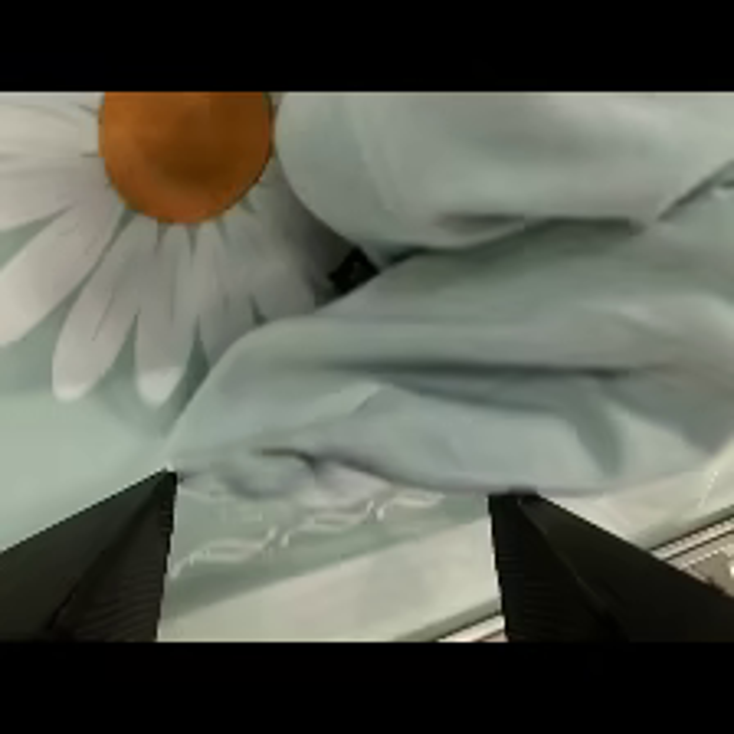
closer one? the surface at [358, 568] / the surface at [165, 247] The surface at [165, 247].
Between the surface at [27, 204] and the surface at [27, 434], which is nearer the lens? The surface at [27, 204].
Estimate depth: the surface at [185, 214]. 17.3 cm.
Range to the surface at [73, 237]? 16.3 cm.
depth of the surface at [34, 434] 18.1 cm.
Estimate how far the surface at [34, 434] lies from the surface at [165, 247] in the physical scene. 5.3 cm.
